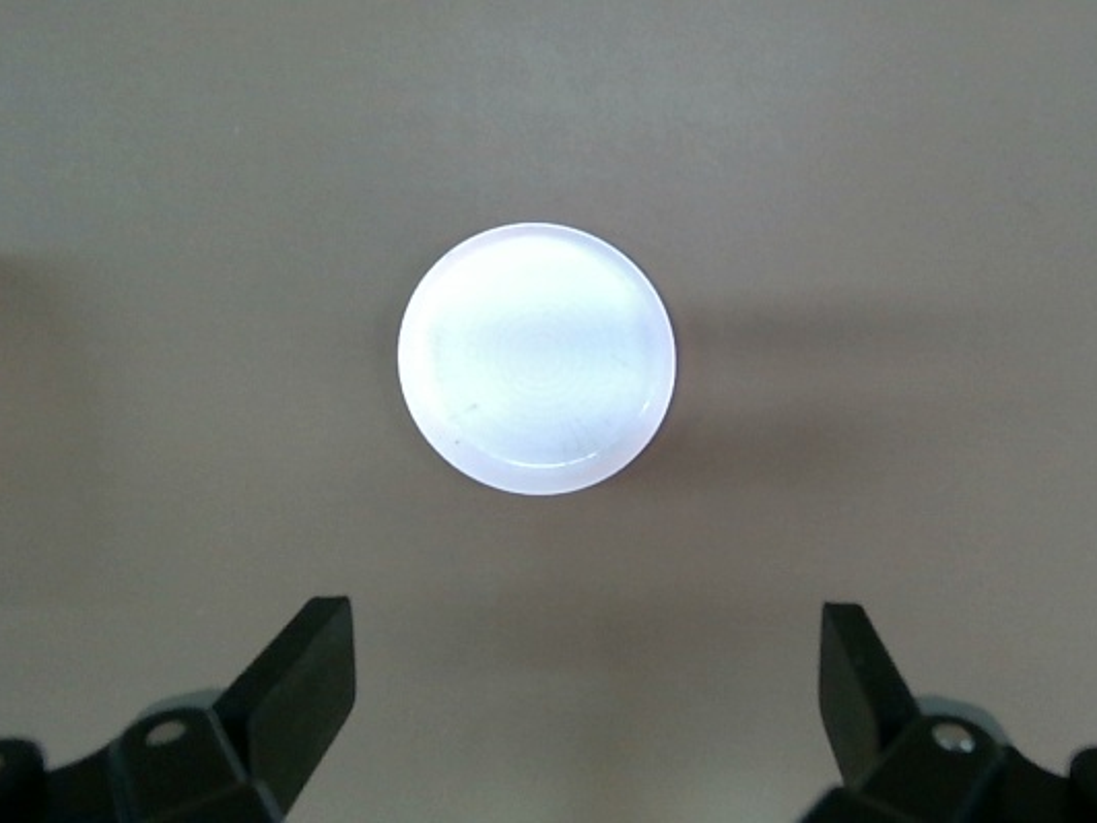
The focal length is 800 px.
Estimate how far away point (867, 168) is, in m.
0.529
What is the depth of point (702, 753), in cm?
59.8
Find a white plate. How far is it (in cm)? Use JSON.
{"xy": [539, 359], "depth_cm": 54.7}
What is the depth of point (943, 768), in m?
0.098
